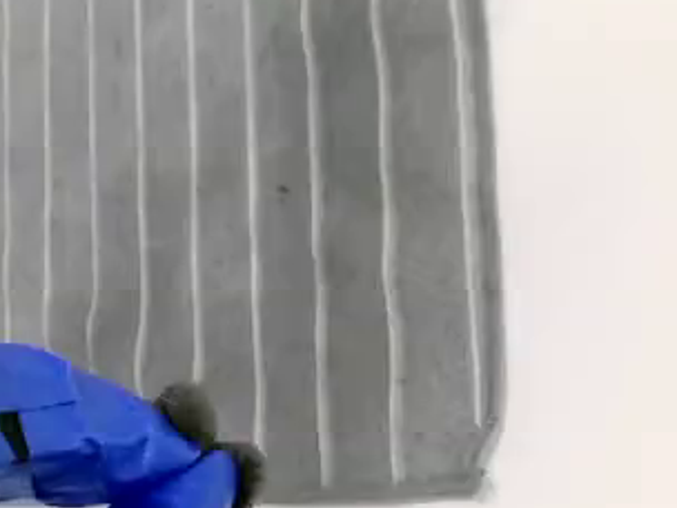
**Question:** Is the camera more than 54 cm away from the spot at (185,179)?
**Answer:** No

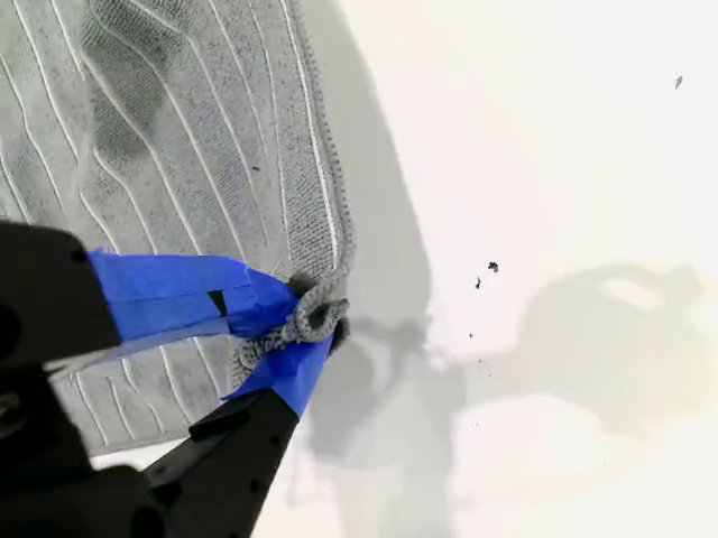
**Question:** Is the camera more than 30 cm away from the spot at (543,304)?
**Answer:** No

